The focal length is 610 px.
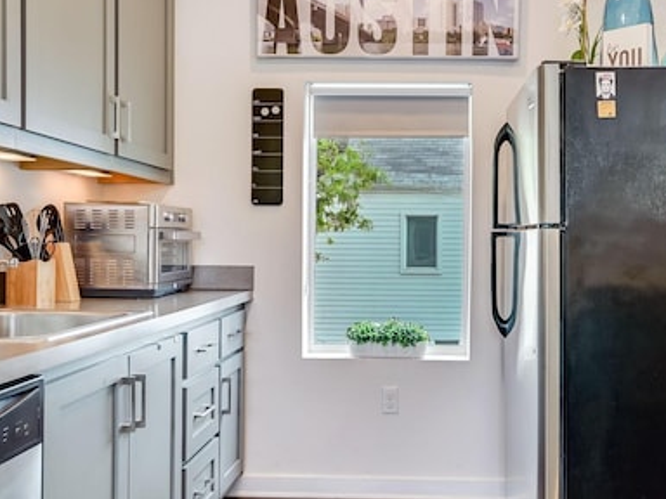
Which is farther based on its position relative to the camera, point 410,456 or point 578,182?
point 410,456

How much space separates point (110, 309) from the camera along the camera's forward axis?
6.83 ft

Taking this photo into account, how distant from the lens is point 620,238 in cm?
175

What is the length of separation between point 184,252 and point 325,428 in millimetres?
997

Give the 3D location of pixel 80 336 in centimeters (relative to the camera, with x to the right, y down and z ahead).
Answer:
(-57, 20, 148)

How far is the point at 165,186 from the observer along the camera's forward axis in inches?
113

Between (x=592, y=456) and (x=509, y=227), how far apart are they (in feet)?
2.88

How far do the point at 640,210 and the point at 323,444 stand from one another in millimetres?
1718

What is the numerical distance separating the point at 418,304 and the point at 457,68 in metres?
1.09

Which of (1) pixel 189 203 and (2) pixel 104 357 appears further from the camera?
(1) pixel 189 203

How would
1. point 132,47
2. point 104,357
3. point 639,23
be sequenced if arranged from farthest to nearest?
1. point 132,47
2. point 639,23
3. point 104,357

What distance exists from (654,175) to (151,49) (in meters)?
2.01

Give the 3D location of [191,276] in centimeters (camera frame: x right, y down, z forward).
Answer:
(-62, 12, 282)

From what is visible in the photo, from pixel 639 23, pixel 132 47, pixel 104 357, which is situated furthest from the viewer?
pixel 132 47

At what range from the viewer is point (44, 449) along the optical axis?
134 cm

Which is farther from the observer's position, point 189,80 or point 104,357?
point 189,80

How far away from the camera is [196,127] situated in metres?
2.85

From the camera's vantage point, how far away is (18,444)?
123cm

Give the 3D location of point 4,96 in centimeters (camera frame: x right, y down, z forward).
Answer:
(-84, -40, 170)

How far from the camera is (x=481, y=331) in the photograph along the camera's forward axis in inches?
104

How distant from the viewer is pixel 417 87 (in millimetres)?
2704

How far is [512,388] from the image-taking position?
230 cm

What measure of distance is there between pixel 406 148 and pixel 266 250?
2.63 ft
